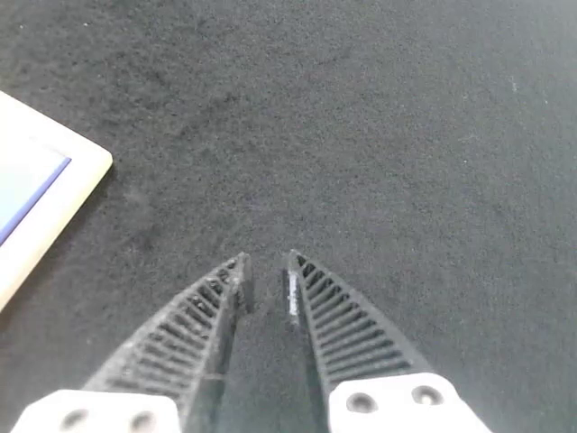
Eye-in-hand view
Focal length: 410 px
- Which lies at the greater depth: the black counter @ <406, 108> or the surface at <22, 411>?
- The black counter @ <406, 108>.
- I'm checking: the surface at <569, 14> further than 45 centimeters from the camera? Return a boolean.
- False
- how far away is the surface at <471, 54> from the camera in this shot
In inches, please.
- 10.7 inches.
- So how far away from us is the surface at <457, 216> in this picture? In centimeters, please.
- 21.8 centimeters.
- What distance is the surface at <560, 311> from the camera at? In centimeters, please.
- 21.6 centimeters.
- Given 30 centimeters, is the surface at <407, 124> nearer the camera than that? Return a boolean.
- True
